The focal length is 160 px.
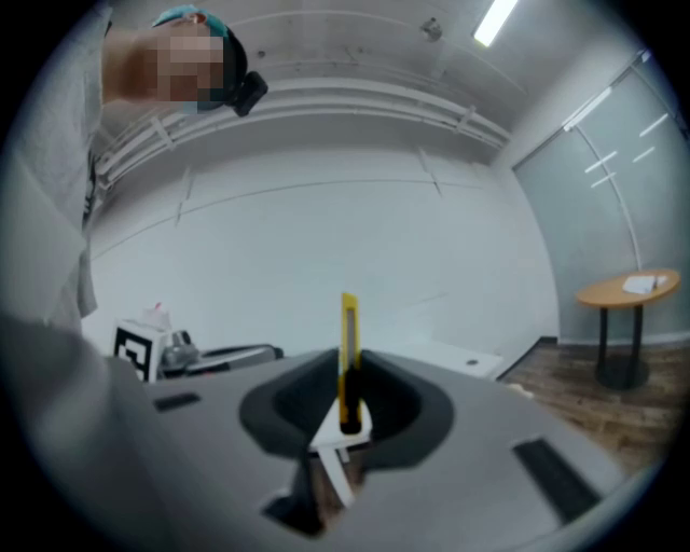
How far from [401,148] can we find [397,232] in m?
1.082

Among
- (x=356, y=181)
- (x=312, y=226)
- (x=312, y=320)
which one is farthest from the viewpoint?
(x=356, y=181)

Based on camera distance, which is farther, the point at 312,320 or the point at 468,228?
the point at 468,228

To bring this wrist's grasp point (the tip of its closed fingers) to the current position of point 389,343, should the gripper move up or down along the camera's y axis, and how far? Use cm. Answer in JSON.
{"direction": "down", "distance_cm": 43.8}

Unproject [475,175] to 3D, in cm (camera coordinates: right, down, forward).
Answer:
(168.6, -127.3, 160.7)

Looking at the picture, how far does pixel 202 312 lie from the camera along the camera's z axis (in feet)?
2.933

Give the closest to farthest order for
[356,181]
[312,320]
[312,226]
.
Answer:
1. [312,320]
2. [312,226]
3. [356,181]

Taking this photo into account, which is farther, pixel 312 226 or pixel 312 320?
pixel 312 226

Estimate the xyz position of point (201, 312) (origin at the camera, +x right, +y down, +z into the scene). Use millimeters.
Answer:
(-1029, 282, 893)

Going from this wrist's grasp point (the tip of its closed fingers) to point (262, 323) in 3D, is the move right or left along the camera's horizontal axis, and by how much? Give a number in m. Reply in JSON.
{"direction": "left", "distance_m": 0.541}

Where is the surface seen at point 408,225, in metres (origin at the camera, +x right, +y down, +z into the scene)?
(0.493, -0.377, 1.250)

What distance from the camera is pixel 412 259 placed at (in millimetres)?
1194

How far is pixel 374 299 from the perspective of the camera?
3.571 ft

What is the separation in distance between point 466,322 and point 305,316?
128.7cm

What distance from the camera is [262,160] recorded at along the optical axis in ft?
3.928

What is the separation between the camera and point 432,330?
1.103 meters

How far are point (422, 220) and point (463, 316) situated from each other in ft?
2.903

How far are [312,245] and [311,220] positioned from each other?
19.5cm

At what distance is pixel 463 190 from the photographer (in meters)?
1.475

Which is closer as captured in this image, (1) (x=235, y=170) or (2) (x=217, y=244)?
(2) (x=217, y=244)

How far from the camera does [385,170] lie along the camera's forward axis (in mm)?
1346

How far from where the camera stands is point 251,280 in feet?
3.260

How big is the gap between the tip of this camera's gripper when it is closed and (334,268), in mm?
991

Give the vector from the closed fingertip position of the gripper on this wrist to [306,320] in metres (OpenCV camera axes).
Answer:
(-0.254, 0.259, 0.890)

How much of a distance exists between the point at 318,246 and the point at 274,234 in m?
0.331

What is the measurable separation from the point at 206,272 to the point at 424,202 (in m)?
1.872

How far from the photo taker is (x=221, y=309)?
3.027 ft
